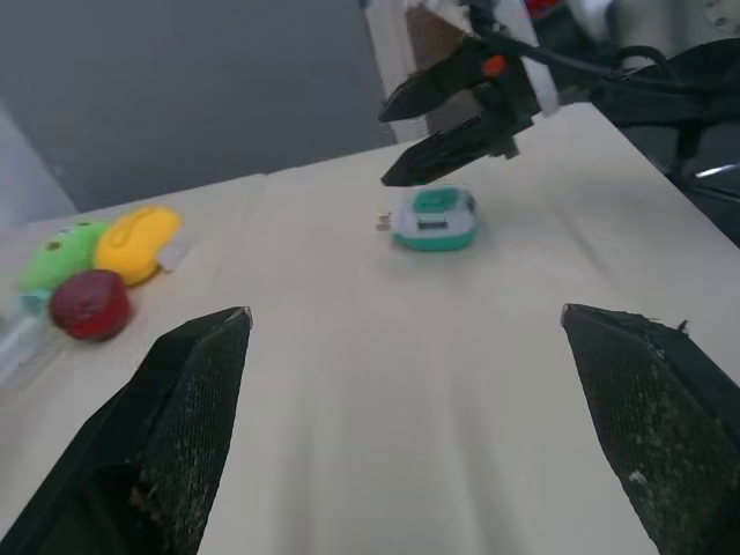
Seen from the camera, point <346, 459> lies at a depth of 0.23m.
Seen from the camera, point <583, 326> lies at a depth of 0.09m.
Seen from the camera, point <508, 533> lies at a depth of 0.18m.
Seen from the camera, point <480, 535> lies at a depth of 0.19m.
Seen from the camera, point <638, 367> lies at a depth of 0.07m.
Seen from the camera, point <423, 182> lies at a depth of 0.30m.
